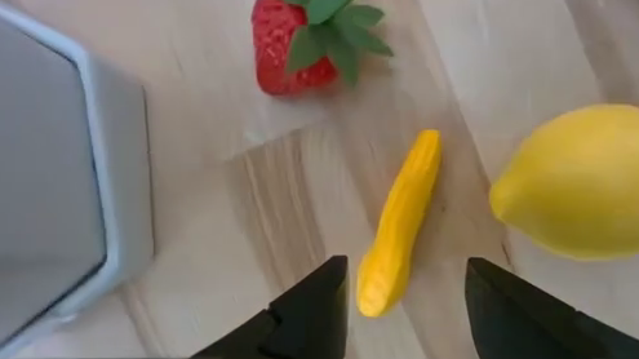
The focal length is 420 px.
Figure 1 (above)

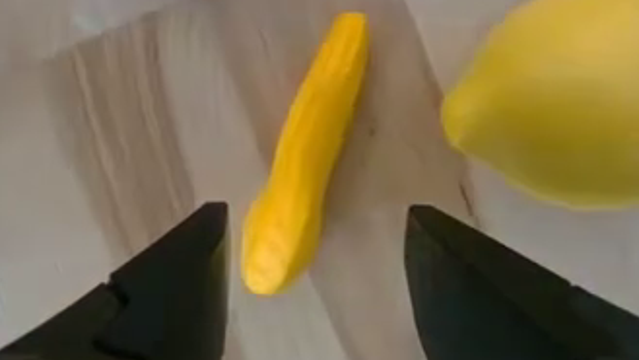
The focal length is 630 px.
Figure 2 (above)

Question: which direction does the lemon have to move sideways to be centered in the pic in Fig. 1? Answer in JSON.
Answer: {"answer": "left"}

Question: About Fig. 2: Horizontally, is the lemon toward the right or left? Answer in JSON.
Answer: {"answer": "right"}

